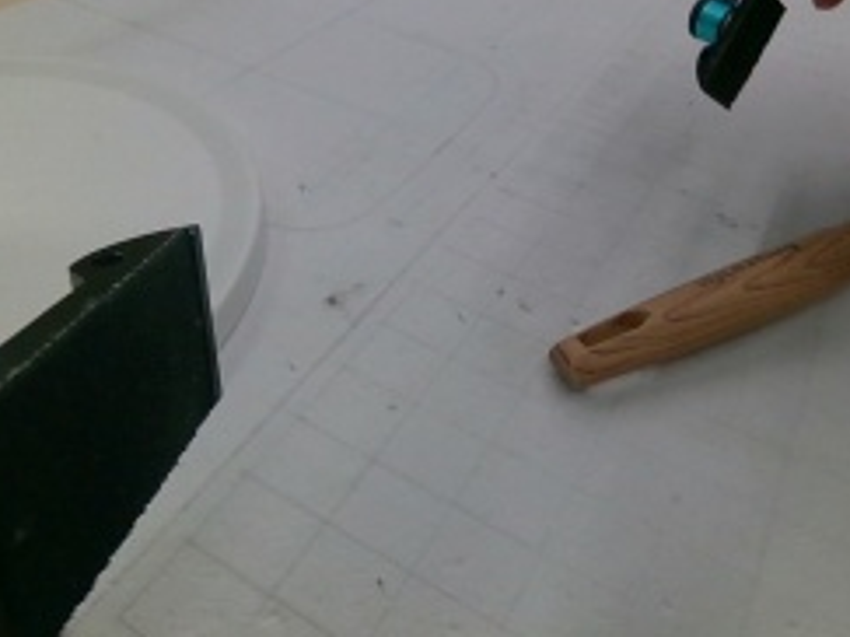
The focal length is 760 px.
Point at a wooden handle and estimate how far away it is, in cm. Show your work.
Location: (771, 285)
Endpoints: (714, 275), (736, 333)
Size in the image = √((736 - 714)² + (333 - 275)²) = 62 px
True size ≈ 1.8 cm
Distance = focal length · true size / size in the image = 760 · 1.8 / 62 = 22.1 cm
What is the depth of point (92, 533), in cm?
7.0
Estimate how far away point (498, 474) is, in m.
0.193
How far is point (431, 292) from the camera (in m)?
0.241
